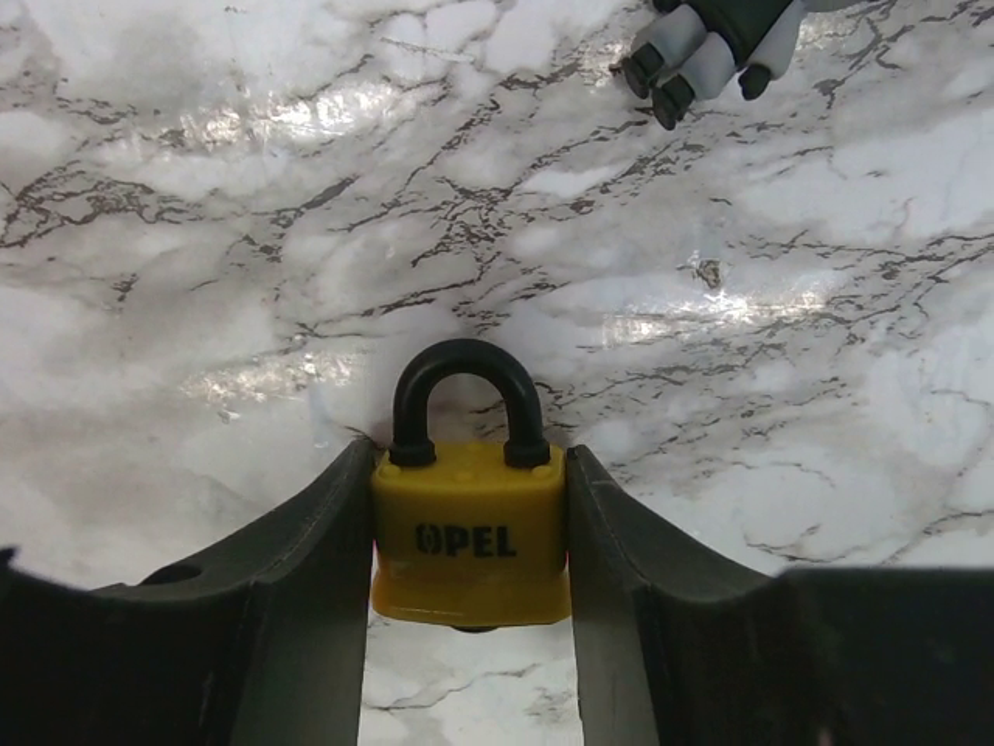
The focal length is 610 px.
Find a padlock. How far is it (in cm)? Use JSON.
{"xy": [471, 513], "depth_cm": 12.9}
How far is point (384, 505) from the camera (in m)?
0.13
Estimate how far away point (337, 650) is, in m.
0.10
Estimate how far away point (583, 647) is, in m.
0.11
